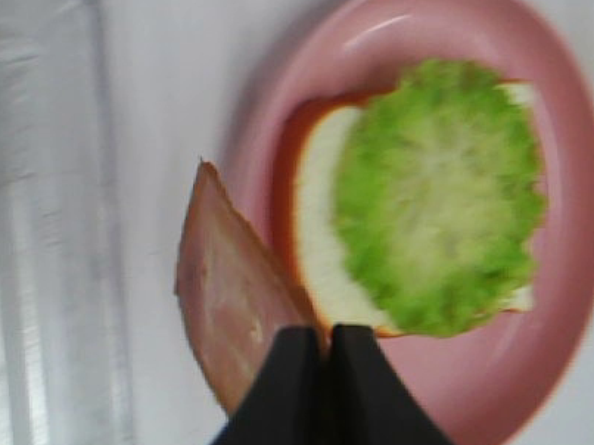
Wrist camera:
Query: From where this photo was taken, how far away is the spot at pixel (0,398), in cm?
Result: 24.1 centimeters.
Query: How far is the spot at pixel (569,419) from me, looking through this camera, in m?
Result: 0.401 meters.
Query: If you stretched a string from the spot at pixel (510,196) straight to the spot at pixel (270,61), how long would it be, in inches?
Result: 4.9 inches.
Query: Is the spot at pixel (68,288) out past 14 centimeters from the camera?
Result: Yes.
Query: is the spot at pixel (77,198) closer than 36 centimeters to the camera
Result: Yes.
